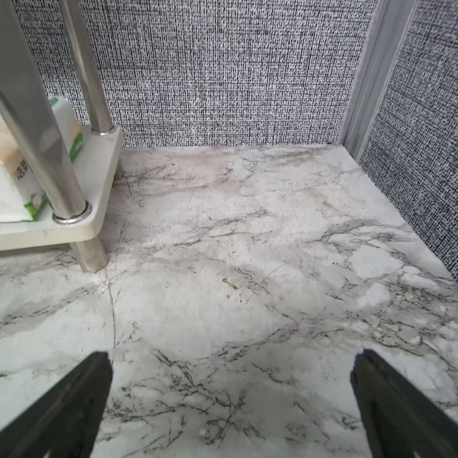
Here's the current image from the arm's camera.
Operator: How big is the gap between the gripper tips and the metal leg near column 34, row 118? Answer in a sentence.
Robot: The Euclidean distance from the gripper fingertips to the metal leg near column 34, row 118 is 7.5 inches.
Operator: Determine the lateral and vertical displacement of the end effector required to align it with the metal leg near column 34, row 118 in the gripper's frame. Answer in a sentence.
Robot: The gripper should go 5.2 inches to the left and 2.7 inches up.
